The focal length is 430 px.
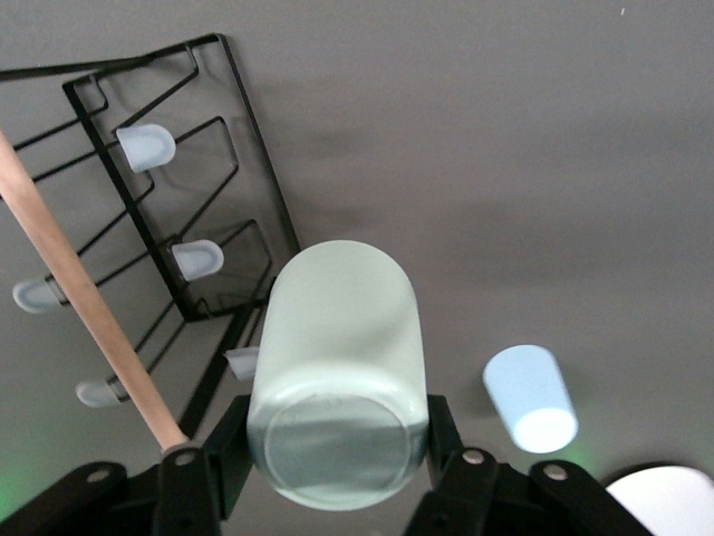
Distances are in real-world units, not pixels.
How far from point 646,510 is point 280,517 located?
0.454 metres

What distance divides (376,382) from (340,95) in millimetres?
270

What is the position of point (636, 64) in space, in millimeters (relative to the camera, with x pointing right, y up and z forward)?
(209, 155, 323)

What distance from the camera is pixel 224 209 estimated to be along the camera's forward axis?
14.99 inches

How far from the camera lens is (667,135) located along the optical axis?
0.347 metres

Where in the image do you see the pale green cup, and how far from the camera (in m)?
[337,374], 0.126 m

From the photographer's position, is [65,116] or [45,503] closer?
[45,503]

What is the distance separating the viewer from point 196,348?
454 millimetres

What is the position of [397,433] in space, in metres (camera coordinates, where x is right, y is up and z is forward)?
(0.011, -0.049, 0.129)

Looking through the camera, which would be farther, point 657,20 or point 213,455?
point 657,20

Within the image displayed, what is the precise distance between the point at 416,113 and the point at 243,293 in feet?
0.754

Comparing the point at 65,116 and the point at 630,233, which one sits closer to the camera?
the point at 65,116

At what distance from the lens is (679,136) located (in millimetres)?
348

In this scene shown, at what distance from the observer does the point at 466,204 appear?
377 millimetres

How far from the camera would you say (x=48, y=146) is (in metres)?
0.355

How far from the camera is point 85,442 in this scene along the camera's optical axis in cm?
52.3

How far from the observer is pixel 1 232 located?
1.284 ft

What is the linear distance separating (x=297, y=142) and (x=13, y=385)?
429mm
